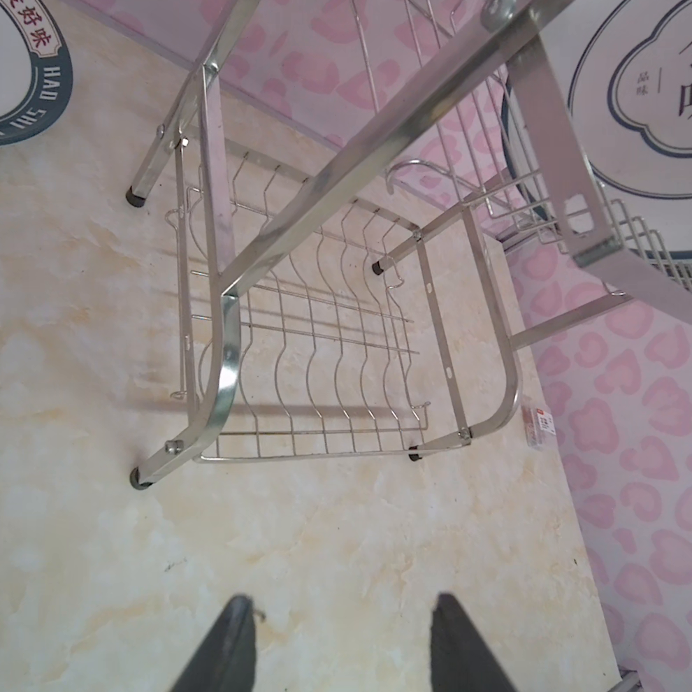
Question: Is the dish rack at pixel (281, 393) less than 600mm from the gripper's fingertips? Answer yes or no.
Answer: yes

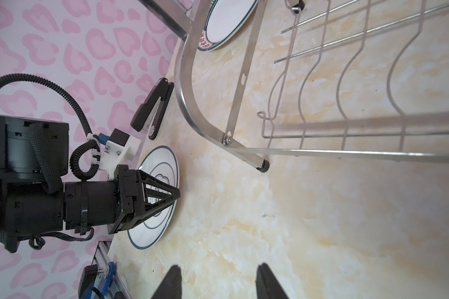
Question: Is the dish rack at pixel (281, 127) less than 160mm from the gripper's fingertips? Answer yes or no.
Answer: no

